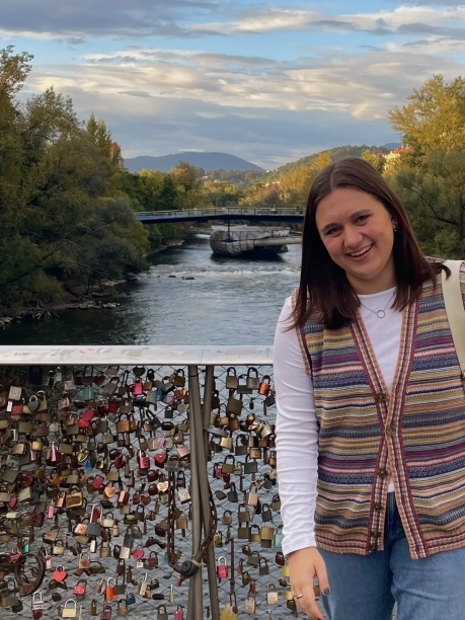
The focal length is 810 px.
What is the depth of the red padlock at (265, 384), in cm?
244.7
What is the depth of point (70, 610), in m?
2.592
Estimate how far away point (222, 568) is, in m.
2.631
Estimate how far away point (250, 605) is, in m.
2.629
